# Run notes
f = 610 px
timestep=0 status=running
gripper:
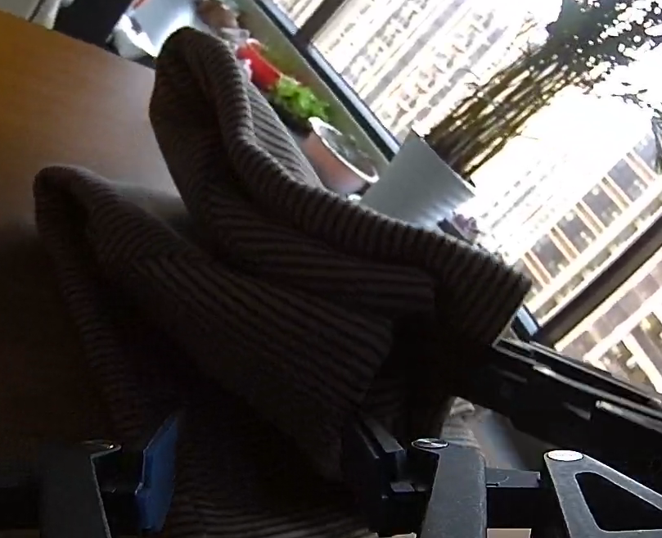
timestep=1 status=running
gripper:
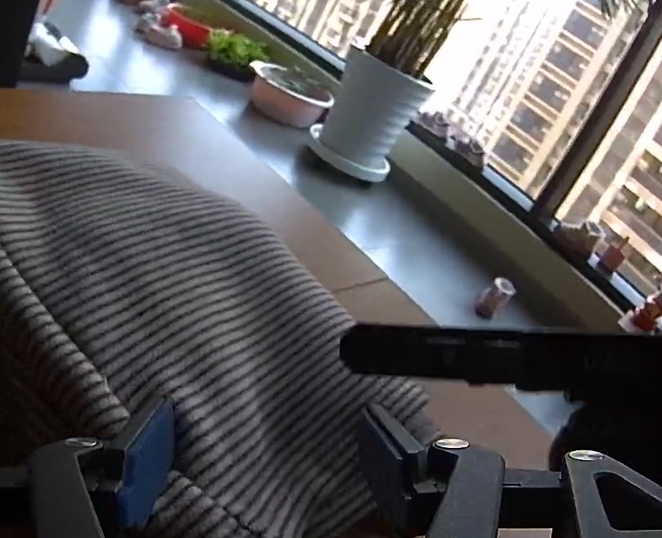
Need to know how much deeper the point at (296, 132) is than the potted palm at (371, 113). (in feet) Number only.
1.0
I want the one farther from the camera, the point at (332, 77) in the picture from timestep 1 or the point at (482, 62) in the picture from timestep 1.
point at (332, 77) in the picture from timestep 1
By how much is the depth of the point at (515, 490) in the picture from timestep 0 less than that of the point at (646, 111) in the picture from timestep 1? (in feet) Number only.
5.6
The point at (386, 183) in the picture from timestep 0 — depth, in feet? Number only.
7.0
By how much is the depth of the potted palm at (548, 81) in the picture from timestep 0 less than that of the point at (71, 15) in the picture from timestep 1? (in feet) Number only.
1.5
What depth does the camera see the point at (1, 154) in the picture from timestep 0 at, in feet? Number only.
0.9
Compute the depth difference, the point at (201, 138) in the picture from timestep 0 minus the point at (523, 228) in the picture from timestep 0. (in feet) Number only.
-6.7
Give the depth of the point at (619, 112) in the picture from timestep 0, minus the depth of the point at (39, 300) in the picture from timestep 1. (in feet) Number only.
6.0
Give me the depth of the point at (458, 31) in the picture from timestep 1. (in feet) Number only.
7.0
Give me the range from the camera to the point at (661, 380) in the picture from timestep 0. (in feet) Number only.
6.0
